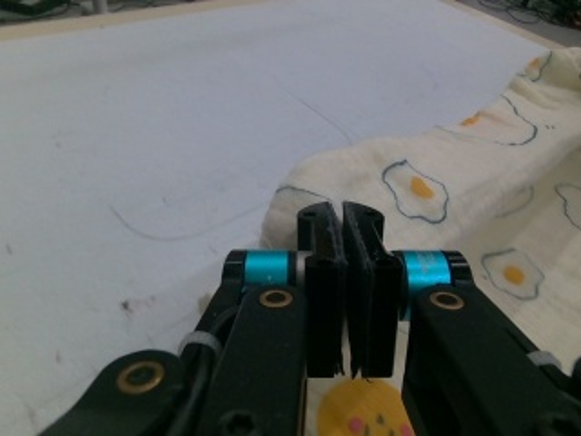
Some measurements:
<question>What distance separates the surface at column 93, row 29 from the camera in m?</question>
<answer>0.312 m</answer>
<question>What distance separates the surface at column 382, row 88 from the camera in m?</question>
<answer>0.305 m</answer>
<question>What distance separates the surface at column 46, row 306 from the camera in m?</question>
<answer>0.149 m</answer>
<question>What distance separates the surface at column 558, row 186 from the camera in m?</question>
<answer>0.245 m</answer>
<question>What distance separates the surface at column 13, row 164 from the camera in m?</question>
<answer>0.198 m</answer>
<question>What distance separates the surface at column 11, row 364 from the camera in m?</question>
<answer>0.133 m</answer>
<question>Give the depth of the surface at column 389, row 100 relative to the camera. I need it in m.</question>
<answer>0.293 m</answer>
